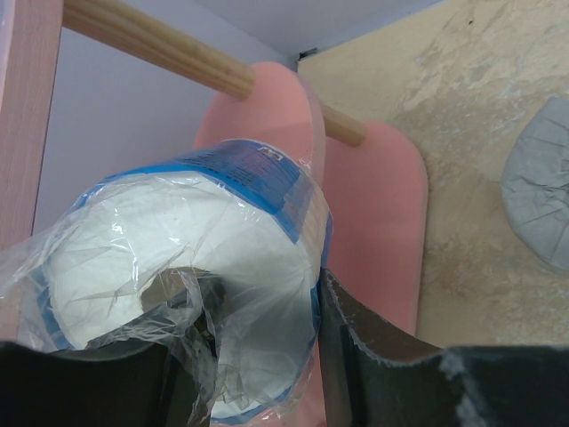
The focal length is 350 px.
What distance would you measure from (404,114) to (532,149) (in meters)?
0.21

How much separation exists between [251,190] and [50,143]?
1.144ft

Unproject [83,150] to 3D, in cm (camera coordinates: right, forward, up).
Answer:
(-23.1, 38.4, 7.3)

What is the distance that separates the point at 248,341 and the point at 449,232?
293 mm

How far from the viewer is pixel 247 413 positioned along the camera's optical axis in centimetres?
12.8

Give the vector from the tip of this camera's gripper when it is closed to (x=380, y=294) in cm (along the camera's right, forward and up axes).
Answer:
(10.7, 22.7, -6.0)

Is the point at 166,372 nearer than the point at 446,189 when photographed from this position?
Yes

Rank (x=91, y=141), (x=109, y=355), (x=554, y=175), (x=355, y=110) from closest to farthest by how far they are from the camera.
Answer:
(x=109, y=355) < (x=554, y=175) < (x=91, y=141) < (x=355, y=110)

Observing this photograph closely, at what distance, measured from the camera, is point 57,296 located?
0.12m

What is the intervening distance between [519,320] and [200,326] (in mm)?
315

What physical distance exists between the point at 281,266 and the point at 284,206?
22mm

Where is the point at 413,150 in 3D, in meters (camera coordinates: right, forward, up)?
(0.132, 0.368, 0.070)

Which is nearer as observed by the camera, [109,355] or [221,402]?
[109,355]

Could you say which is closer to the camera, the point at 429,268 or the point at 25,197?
the point at 25,197

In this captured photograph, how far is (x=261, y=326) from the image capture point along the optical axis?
0.410ft

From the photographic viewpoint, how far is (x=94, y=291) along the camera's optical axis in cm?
12.3

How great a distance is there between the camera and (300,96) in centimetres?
25.7

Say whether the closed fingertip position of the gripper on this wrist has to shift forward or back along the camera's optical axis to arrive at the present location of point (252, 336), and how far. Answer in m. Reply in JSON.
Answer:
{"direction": "back", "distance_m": 0.022}

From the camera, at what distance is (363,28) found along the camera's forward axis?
47.6cm

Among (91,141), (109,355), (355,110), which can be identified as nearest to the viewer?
(109,355)

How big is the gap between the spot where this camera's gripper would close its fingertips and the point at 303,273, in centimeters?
3.1

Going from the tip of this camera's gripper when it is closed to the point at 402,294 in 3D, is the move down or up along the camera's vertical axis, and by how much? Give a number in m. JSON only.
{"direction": "down", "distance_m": 0.056}

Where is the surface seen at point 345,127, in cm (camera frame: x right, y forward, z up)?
(6.2, 38.6, 9.9)

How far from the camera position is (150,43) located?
23.7 centimetres

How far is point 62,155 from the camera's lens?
0.37 m

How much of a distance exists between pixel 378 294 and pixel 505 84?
24.5 centimetres

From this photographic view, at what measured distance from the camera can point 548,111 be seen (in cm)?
21.0
